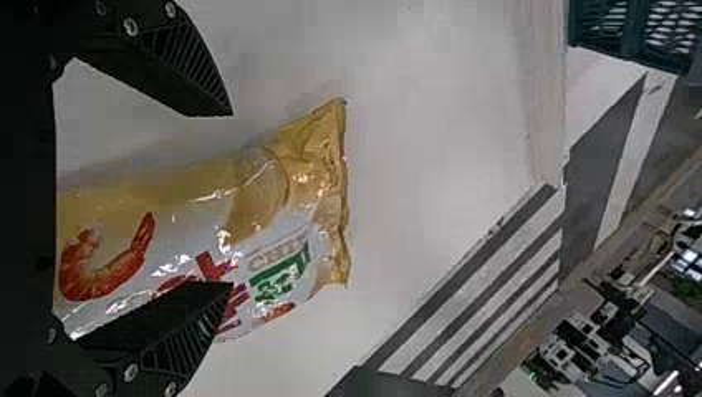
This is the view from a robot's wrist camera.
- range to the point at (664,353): 4.9 m
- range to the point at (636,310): 7.7 m
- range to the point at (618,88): 0.6 m
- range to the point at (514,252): 3.3 m
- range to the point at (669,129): 4.0 m
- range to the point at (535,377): 7.7 m
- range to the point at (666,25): 0.3 m
